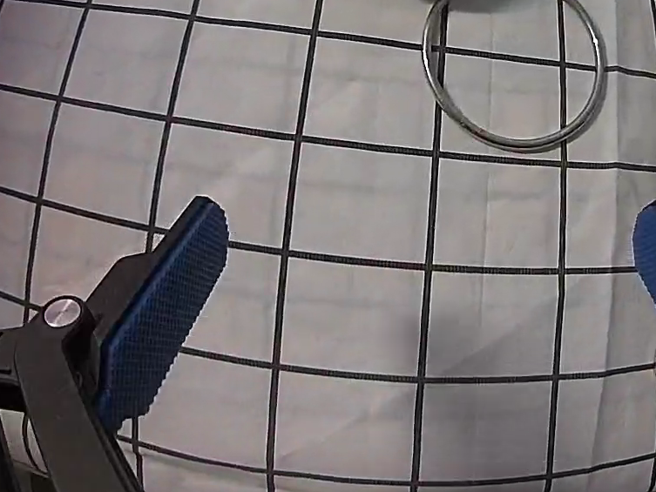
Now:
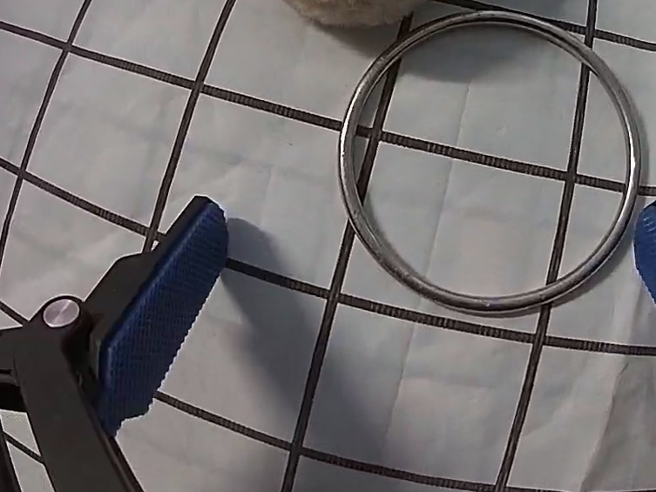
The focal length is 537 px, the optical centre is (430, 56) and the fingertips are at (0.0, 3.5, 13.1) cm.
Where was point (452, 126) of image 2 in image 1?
[488, 40]
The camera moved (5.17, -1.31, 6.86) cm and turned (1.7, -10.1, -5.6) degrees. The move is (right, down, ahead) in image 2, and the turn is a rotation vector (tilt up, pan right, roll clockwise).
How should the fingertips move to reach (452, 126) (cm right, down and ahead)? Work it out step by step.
Same point in image 1: (488, 40)
Lens distortion: small
Corrected for the turn = (488, 40) rotated by (-1.7, 10.1, 5.6) degrees = (587, 66)
Parallax in x = 587 - 452 = 135 px
Pixels from centre = 587 - 430 = 157 px
Depth = (focal length * move right - pixels from centre * move ahead) / parallax = (537 * 5.17 - 157 * 6.86) / 135 = (2776.29 - 1077.02) / 135 = 1699.27 / 135 = 12.6 cm
Right of the camera = (x - centre x) * depth / focal length = (452 - 430) * 12.6 / 537 = 0.5 cm
Down from the camera = (y - centre y) * depth / focal length = (126 - 56) * 12.6 / 537 = 1.6 cm
From the fingertips = (right, down, depth) - fingertips = (0.5, 1.6, 12.6) - (0.0, 3.5, 13.1) = (0.5, -1.9, -0.5) cm
Is that point where the fingertips would close? no
